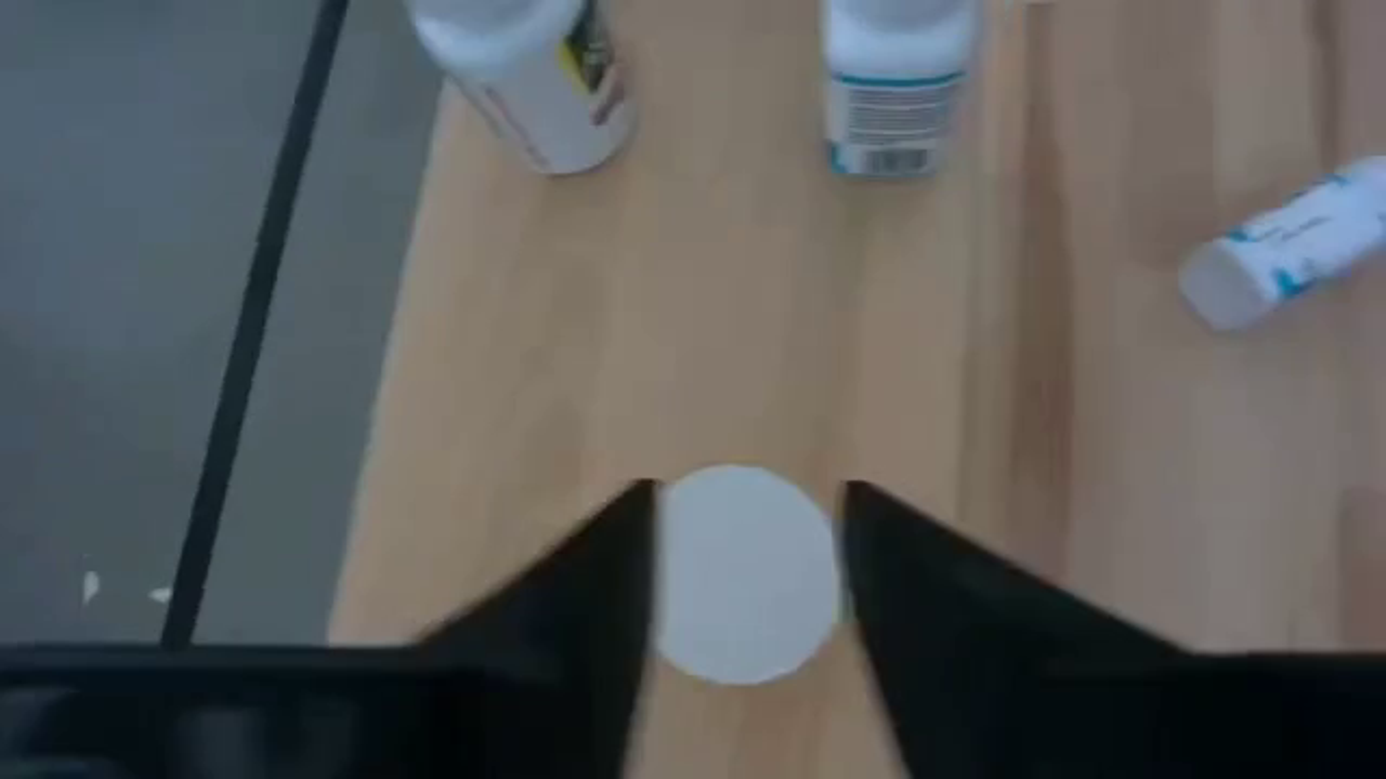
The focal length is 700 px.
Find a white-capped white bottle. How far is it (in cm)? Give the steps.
Position in the image: (897, 42)
Endpoints: (826, 88), (960, 88)
Size in pixels = 960 − 826 = 134 px
Actual size ≈ 3.5 cm
Depth = focal length × actual size / size in pixels = 700 × 3.5 / 134 = 18.3 cm
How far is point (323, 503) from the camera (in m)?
1.273
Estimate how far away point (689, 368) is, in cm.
22.7
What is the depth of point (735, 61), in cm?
24.6
